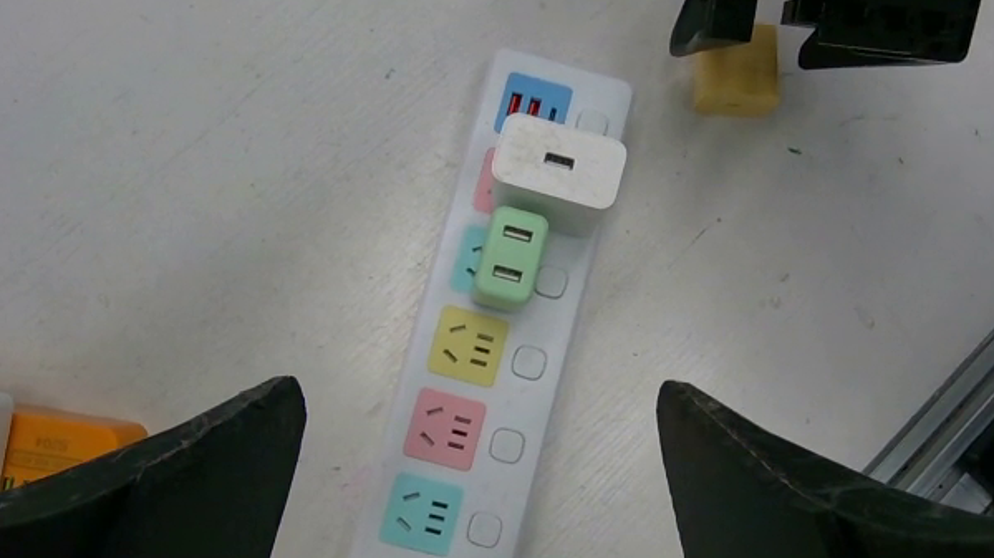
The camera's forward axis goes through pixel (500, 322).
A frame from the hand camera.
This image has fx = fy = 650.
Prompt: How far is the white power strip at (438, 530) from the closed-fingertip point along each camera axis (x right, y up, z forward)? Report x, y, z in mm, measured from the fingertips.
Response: (-25, -84, 164)

